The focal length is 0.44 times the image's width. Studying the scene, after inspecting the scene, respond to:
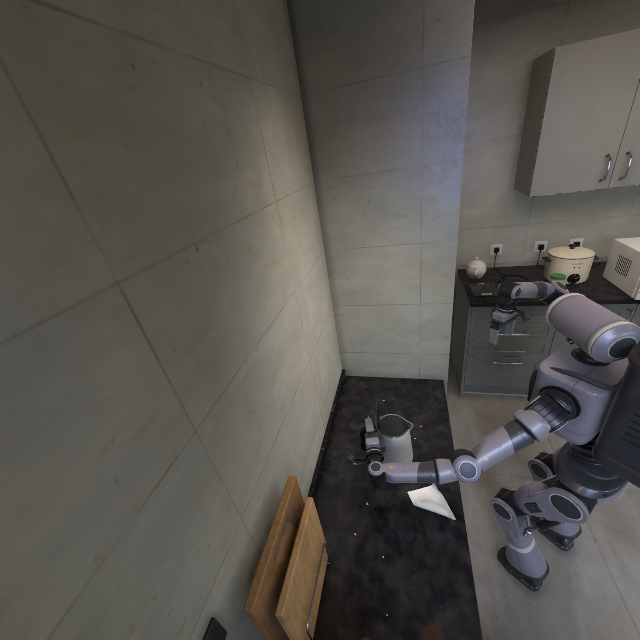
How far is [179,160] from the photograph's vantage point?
1.719 ft

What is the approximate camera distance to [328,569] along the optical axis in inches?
38.74

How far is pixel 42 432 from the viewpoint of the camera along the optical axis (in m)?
0.324

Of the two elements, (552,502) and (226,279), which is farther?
(552,502)

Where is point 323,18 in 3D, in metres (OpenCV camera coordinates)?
(0.012, -1.012, 1.005)

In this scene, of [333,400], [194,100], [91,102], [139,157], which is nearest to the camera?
[91,102]

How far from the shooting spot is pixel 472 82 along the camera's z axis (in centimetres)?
191.1

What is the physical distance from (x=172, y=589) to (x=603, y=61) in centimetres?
262.5

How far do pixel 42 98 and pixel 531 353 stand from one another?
2.609 meters

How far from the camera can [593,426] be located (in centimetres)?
93.8

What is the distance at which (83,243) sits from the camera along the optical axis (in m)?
0.367

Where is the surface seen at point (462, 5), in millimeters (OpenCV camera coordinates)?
(435, -960, 915)

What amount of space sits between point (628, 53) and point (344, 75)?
1553 mm

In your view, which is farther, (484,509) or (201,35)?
(484,509)

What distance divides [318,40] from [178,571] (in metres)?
1.512

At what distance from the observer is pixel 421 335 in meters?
1.535

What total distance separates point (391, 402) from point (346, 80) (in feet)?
4.612

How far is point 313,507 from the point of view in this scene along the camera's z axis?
0.860 m

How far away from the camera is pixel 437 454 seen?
127.2cm

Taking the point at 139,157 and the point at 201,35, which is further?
the point at 201,35

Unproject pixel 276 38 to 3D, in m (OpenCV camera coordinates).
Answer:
(-0.134, -0.868, 0.923)

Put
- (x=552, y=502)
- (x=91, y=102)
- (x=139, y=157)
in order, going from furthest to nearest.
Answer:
1. (x=552, y=502)
2. (x=139, y=157)
3. (x=91, y=102)

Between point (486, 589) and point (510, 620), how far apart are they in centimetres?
12.4
